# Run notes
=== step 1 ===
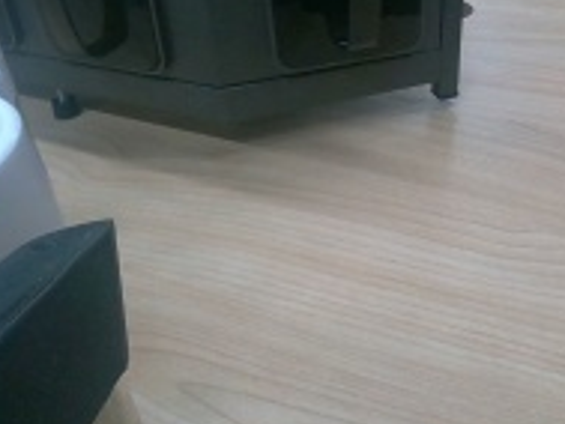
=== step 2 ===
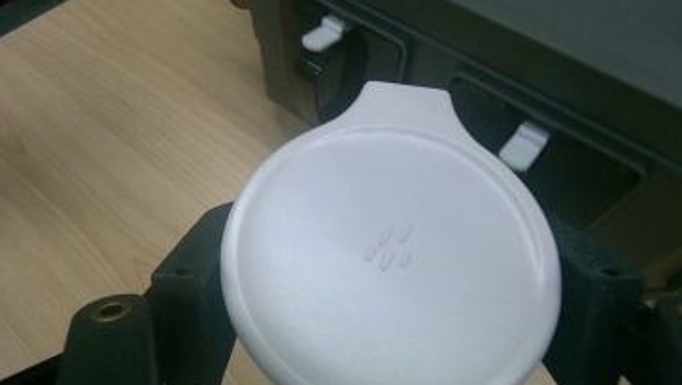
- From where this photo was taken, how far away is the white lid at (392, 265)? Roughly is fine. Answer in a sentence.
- The white lid at (392, 265) lies at roughly 82 millimetres from the camera.
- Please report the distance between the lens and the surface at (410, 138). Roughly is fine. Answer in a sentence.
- In this image, the depth of the surface at (410, 138) is roughly 95 millimetres.
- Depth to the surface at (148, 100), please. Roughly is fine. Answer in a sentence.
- From the viewpoint of this photo, the surface at (148, 100) is 412 millimetres away.
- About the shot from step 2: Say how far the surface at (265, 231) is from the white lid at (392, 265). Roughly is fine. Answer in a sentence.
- The straight-line distance between the surface at (265, 231) and the white lid at (392, 265) is 26 millimetres.
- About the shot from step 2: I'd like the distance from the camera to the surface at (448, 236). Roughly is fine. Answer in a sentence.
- The surface at (448, 236) appears at a camera distance of 85 millimetres.
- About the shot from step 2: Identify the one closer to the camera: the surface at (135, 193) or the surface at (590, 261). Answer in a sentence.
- Of the two, the surface at (135, 193) and the surface at (590, 261), the one nearest the camera is the surface at (590, 261).
